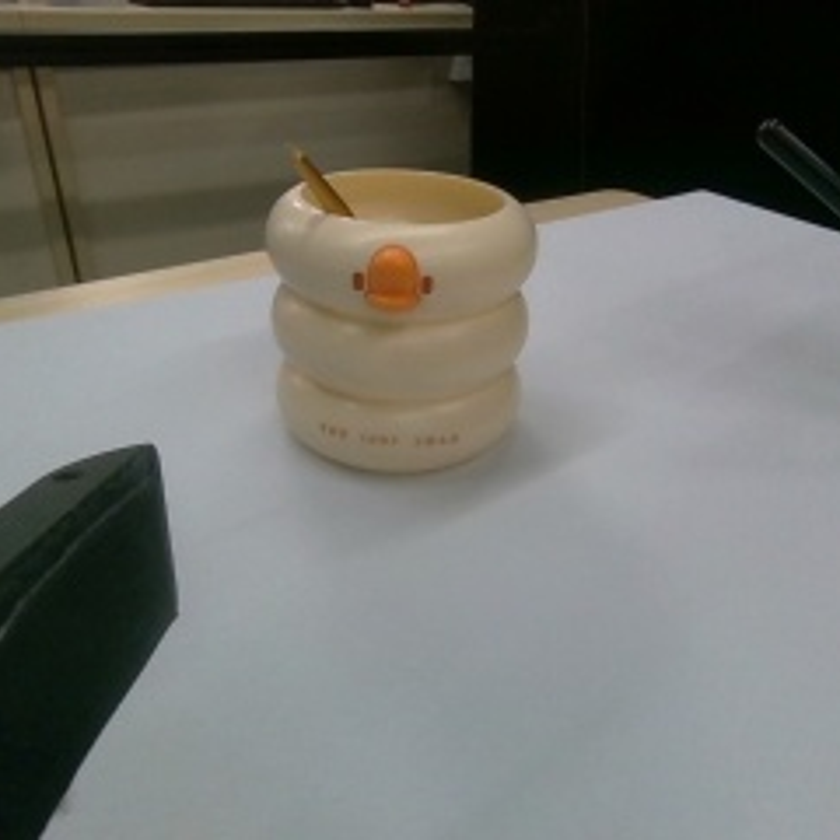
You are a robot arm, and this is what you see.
Which one is less deep in the scene, the brush at (838, 194) or the holder at (400, 320)? Reply in plain English.
Answer: It's the holder.
Planning a pinch grasp: is the holder at (400, 320) narrower than the 9 in finger gap?
Answer: yes
What's the spatial distance between the brush at (838, 194) and the holder at (400, 320)? Reply in plain English.
Answer: approx 7.5 in
